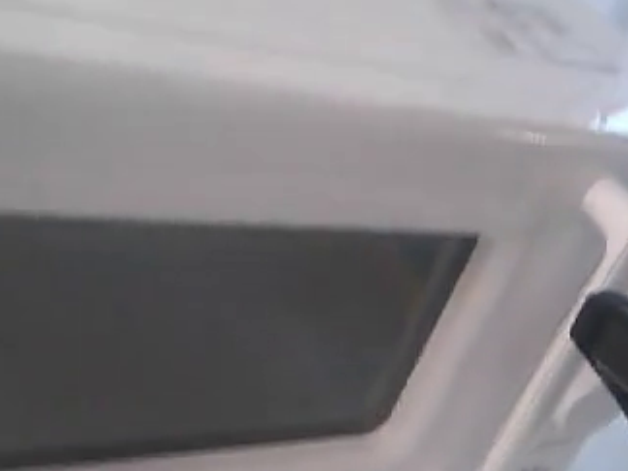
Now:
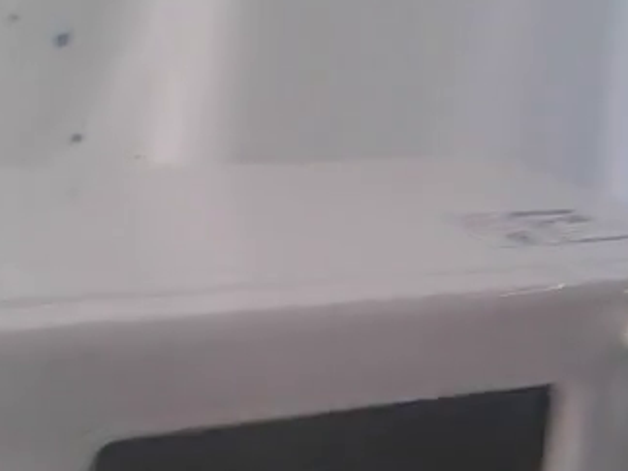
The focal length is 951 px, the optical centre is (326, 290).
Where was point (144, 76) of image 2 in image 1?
out of view
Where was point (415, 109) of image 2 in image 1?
out of view
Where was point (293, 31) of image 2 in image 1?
out of view
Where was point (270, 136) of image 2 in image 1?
out of view
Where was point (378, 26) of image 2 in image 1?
out of view
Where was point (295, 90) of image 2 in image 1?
out of view
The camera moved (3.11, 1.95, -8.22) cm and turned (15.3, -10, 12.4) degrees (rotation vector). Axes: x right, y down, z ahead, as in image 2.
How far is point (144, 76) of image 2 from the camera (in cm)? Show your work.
Same point in image 1: out of view, so can't triangulate
Depth by eye ≈ 73.1 cm
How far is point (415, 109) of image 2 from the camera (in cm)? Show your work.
Same point in image 1: out of view, so can't triangulate
Depth by eye ≈ 80.9 cm
